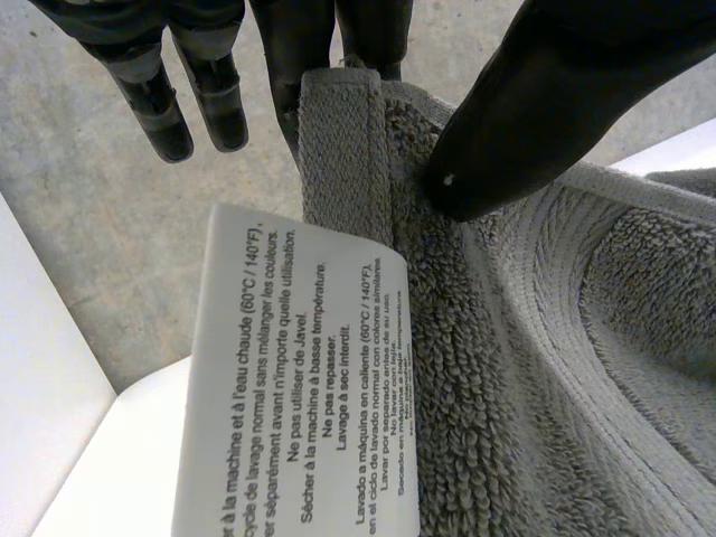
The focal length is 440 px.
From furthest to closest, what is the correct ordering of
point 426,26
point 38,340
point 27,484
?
point 426,26
point 38,340
point 27,484

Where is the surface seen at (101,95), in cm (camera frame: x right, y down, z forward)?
(-34.4, -23.6, 58.1)

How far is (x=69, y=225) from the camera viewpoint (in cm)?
59.3

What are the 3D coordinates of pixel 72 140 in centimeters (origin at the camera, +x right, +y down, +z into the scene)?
(-38.2, -17.6, 57.9)

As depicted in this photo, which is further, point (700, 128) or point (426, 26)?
point (700, 128)

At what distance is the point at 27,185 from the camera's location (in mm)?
573

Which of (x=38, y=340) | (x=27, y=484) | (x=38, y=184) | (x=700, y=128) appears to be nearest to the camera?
(x=27, y=484)

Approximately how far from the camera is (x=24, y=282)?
1.708 feet

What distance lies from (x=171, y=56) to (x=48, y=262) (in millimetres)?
327

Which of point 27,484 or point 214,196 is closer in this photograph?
point 27,484

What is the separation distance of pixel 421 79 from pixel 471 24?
12.7 cm

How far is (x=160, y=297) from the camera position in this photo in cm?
63.7

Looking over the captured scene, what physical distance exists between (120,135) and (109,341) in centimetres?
29.0

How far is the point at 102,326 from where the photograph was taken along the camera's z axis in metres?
0.62

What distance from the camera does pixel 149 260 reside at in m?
0.63

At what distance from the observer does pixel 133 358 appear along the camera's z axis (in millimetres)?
639

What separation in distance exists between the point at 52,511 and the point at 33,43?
1.801 feet

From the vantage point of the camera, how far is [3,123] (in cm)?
55.7

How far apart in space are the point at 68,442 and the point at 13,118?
41.4 centimetres

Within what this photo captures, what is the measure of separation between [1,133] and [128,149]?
0.482ft

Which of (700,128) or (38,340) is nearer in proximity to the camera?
(38,340)

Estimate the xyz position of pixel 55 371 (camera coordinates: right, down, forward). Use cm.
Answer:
(-34.9, 11.5, 50.1)

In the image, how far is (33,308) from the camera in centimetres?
51.4
